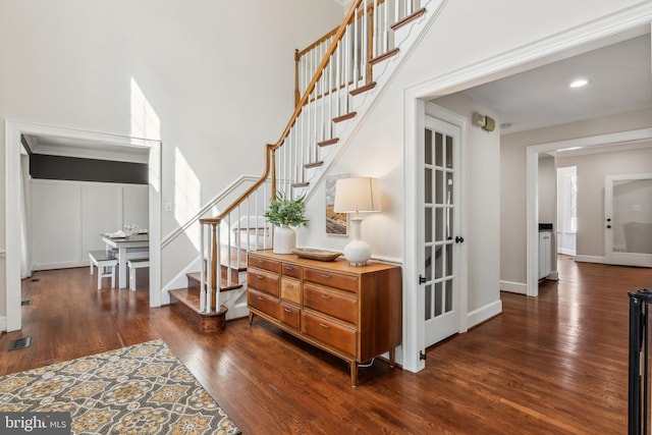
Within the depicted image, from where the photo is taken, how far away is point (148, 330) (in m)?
3.37

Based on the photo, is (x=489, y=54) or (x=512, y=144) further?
(x=512, y=144)

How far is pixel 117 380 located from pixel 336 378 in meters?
1.62

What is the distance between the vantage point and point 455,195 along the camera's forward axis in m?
3.21

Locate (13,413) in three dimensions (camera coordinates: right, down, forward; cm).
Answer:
(-192, 120, 195)

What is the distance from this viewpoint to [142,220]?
25.8 ft

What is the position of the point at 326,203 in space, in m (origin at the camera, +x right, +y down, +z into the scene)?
(0.01, -0.15, 3.24)

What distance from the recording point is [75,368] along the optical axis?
2521mm

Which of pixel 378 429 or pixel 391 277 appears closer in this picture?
pixel 378 429

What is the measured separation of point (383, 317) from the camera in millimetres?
2381

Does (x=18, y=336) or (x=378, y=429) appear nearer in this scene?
(x=378, y=429)

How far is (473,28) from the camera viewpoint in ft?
6.93

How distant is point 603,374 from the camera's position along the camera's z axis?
2428 millimetres

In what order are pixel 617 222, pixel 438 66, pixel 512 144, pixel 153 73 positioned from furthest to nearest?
pixel 617 222 → pixel 512 144 → pixel 153 73 → pixel 438 66

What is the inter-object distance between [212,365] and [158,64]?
3897mm

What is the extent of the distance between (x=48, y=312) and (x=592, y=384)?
18.5ft

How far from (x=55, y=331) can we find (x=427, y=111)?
14.2 feet

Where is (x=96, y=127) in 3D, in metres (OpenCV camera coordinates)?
(-2.77, -1.08, 3.82)

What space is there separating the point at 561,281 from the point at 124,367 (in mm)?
6795

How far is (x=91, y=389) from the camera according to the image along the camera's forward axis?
2.21 metres

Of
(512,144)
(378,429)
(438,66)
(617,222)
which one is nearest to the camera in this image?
(378,429)

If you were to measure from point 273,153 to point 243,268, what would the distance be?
1461 mm

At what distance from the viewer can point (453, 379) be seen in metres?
2.38
